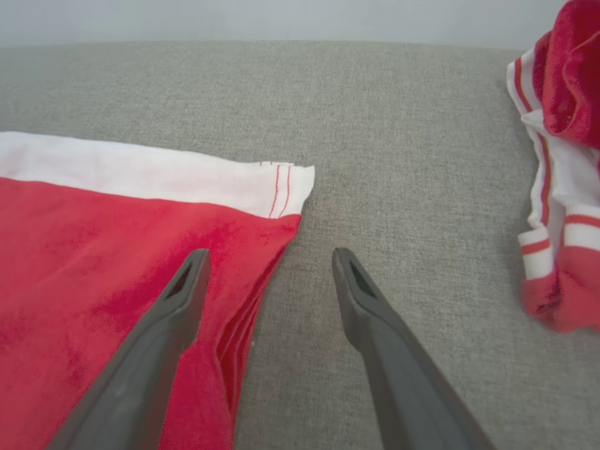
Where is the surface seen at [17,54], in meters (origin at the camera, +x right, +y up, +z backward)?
(-0.268, 0.163, -0.273)

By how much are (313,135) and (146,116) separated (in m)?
0.106

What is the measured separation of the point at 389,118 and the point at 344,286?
0.107 metres

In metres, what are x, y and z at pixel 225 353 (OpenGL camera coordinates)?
(-0.028, -0.048, -0.110)

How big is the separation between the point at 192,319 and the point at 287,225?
2.55 inches

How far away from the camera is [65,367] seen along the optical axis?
10.9 cm

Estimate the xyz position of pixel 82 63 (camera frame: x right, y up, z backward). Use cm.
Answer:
(-17.4, 13.0, -23.7)

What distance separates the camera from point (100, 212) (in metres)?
0.148

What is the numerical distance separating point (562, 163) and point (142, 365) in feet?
0.577

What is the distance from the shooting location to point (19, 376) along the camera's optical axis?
106mm

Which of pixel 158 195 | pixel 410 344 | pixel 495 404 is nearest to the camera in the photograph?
pixel 410 344

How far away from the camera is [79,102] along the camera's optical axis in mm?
205

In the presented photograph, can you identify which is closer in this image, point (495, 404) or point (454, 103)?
point (495, 404)

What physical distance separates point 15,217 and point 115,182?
0.179ft

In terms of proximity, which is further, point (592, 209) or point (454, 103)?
point (454, 103)

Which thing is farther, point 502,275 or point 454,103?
point 454,103

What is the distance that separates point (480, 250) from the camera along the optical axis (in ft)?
0.405

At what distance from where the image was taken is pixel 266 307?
120mm

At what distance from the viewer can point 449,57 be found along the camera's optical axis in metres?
0.185

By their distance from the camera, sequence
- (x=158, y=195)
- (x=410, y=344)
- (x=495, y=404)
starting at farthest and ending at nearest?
(x=158, y=195), (x=495, y=404), (x=410, y=344)

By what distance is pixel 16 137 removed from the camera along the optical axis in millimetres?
181

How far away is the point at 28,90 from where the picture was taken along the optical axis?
22.8 cm

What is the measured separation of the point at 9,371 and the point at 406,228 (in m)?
0.172
